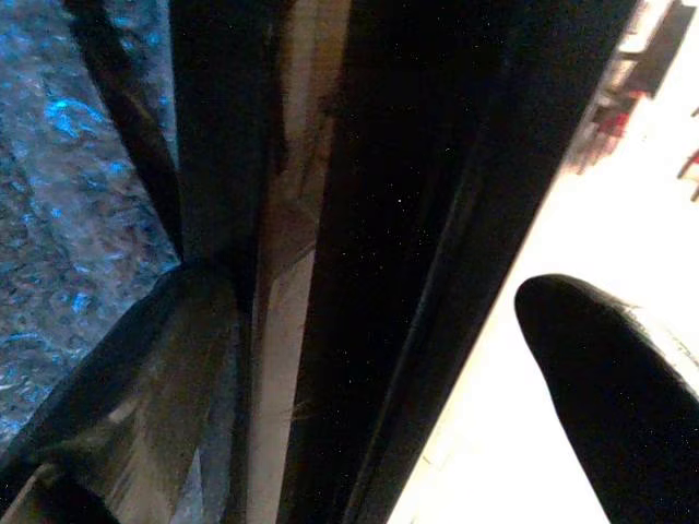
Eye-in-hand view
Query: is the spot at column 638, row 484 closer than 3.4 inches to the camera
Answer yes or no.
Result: Yes
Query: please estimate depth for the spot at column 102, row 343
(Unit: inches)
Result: ~2.6 inches
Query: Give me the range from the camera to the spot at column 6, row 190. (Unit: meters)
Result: ~0.101 meters
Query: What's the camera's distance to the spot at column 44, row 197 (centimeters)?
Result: ~10.1 centimeters
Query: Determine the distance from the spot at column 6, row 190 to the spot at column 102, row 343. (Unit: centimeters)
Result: ~6.2 centimeters
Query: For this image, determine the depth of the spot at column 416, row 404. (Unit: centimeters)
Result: ~14.3 centimeters
